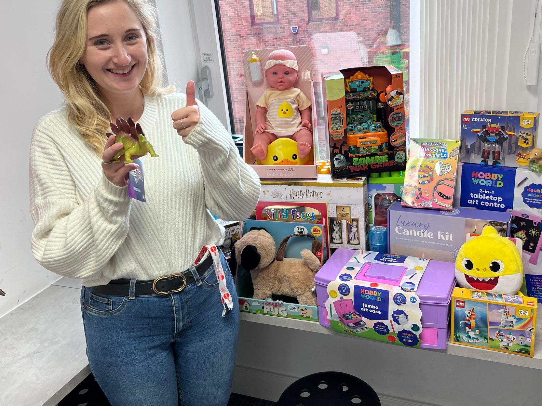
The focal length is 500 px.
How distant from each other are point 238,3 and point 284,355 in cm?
147

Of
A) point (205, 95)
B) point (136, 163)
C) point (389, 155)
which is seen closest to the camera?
point (136, 163)

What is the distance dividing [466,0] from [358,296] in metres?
0.95

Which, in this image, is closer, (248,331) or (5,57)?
(5,57)

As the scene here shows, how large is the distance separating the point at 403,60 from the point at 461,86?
0.94 feet

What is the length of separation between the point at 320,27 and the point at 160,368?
1315 mm

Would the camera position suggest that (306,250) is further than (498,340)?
Yes

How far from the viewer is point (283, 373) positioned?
216 centimetres

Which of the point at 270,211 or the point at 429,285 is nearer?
the point at 429,285

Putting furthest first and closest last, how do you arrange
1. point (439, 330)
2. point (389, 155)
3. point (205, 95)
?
point (205, 95) > point (389, 155) > point (439, 330)

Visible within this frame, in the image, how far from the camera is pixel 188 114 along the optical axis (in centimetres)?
111

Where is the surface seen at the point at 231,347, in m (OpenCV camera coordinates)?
(-0.11, 0.40, 1.38)

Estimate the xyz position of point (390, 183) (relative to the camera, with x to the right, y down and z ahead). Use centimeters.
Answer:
(40, -7, 163)

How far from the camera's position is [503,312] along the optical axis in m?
1.22

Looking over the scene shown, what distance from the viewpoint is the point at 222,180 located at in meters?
1.23

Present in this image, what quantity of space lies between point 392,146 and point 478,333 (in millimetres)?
645

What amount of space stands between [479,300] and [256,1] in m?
1.38

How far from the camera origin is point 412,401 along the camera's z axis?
6.32ft

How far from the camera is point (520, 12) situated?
1.42 meters

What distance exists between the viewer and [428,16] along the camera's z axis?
1545 mm

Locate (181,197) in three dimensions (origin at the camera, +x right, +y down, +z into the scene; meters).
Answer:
(-0.22, -0.01, 1.25)

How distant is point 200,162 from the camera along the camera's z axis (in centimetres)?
128

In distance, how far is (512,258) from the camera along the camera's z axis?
1.25 meters
